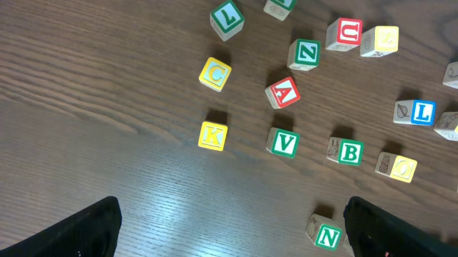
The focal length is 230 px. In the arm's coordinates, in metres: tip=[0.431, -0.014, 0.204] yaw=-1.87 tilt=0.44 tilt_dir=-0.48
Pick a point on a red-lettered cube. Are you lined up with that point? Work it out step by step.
Red-lettered cube: at (282, 92)
Going straight down, the gripper lands at: (215, 149)
Gap right in the picture ≈ 0.077 m
Gap up in the picture ≈ 0.073 m
Picture right, in the arm's axes = (cos(yaw), sin(yaw)) = (cos(-1.87), sin(-1.87)) = (-0.295, -0.956)
Picture up, in the arm's axes = (-sin(yaw), cos(yaw)) = (0.956, -0.295)
Move = gap right × picture right + gap up × picture up = 0.077 × (-0.295, -0.956) + 0.073 × (0.956, -0.295) = (0.047, -0.095) m
New position = tip + move = (0.431, -0.014) + (0.047, -0.095) = (0.478, -0.109) m
Distance to move = √(0.047² + (-0.095)²) = 0.106 m
Lined up (within 0.02 m)? 0.106 ≥ 0.02, so no
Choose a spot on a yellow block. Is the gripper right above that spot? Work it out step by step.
Yellow block: at (213, 130)
Going straight down, the gripper lands at: (215, 149)
Gap right in the picture ≈ -0.004 m
Gap up in the picture ≈ 0.026 m
Picture right, in the arm's axes = (cos(yaw), sin(yaw)) = (cos(-1.87), sin(-1.87)) = (-0.295, -0.956)
Picture up, in the arm's axes = (-sin(yaw), cos(yaw)) = (0.956, -0.295)
Move = gap right × picture right + gap up × picture up = -0.004 × (-0.295, -0.956) + 0.026 × (0.956, -0.295) = (0.026, -0.004) m
New position = tip + move = (0.431, -0.014) + (0.026, -0.004) = (0.457, -0.018) m
Distance to move = √(0.026² + (-0.004)²) = 0.026 m
Lined up (within 0.02 m)? 0.026 ≥ 0.02, so no
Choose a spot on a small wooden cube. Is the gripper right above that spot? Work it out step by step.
Small wooden cube: at (304, 48)
Going straight down, the gripper lands at: (215, 149)
Gap right in the picture ≈ 0.102 m
Gap up in the picture ≈ 0.125 m
Picture right, in the arm's axes = (cos(yaw), sin(yaw)) = (cos(-1.87), sin(-1.87)) = (-0.295, -0.956)
Picture up, in the arm's axes = (-sin(yaw), cos(yaw)) = (0.956, -0.295)
Move = gap right × picture right + gap up × picture up = 0.102 × (-0.295, -0.956) + 0.125 × (0.956, -0.295) = (0.089, -0.134) m
New position = tip + move = (0.431, -0.014) + (0.089, -0.134) = (0.520, -0.148) m
Distance to move = √(0.089² + (-0.134)²) = 0.161 m
Lined up (within 0.02 m)? 0.161 ≥ 0.02, so no
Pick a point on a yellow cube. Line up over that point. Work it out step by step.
Yellow cube: at (217, 71)
Going straight down, the gripper lands at: (215, 149)
Gap right in the picture ≈ 0.000 m
Gap up in the picture ≈ 0.096 m
Picture right, in the arm's axes = (cos(yaw), sin(yaw)) = (cos(-1.87), sin(-1.87)) = (-0.295, -0.956)
Picture up, in the arm's axes = (-sin(yaw), cos(yaw)) = (0.956, -0.295)
Move = gap right × picture right + gap up × picture up = 0.000 × (-0.295, -0.956) + 0.096 × (0.956, -0.295) = (0.092, -0.028) m
New position = tip + move = (0.431, -0.014) + (0.092, -0.028) = (0.523, -0.042) m
Distance to move = √(0.092² + (-0.028)²) = 0.096 m
Lined up before the move (within 0.02 m)? 0.096 ≥ 0.02, so no
